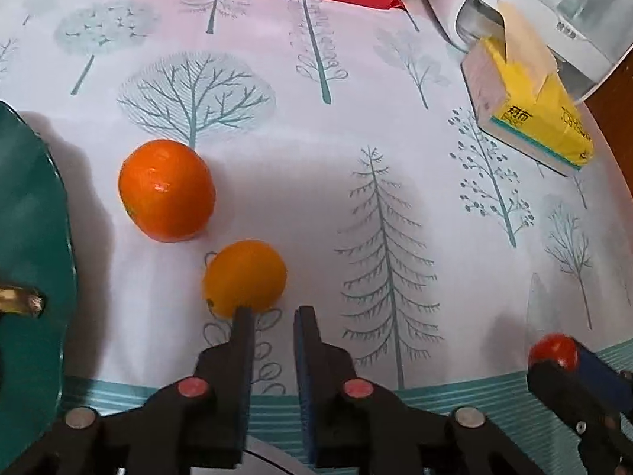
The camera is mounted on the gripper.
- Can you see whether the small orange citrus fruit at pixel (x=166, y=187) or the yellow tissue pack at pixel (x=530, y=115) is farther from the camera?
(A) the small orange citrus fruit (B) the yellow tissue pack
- (B) the yellow tissue pack
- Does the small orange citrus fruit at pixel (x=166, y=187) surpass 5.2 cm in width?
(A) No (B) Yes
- (A) No
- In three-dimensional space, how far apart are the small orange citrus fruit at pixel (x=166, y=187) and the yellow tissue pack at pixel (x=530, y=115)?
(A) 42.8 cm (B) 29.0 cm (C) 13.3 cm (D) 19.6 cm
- (B) 29.0 cm
